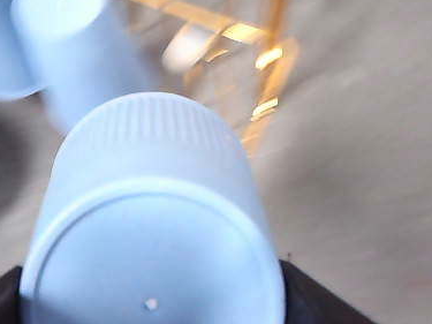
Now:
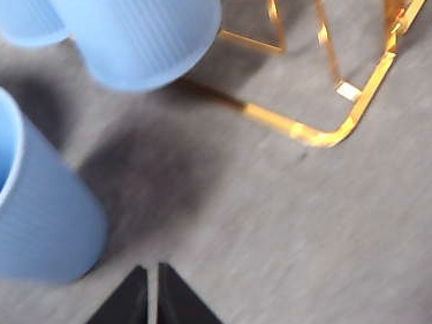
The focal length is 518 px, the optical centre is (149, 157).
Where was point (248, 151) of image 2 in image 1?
hidden
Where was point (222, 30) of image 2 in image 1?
hidden
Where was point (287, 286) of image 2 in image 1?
hidden
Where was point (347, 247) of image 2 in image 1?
hidden
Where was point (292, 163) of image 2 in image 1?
hidden
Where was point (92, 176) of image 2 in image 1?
hidden
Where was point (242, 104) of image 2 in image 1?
hidden
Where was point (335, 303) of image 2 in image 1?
hidden
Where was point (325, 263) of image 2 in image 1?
hidden
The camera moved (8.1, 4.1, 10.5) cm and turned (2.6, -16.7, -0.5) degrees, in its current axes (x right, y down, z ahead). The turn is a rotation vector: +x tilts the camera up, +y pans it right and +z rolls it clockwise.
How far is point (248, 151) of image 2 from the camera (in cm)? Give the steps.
Same point in image 1: hidden, so can't triangulate
Depth by eye ≈ 29.1 cm
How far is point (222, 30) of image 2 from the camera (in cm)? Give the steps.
Same point in image 1: hidden, so can't triangulate
Depth by eye ≈ 33.0 cm
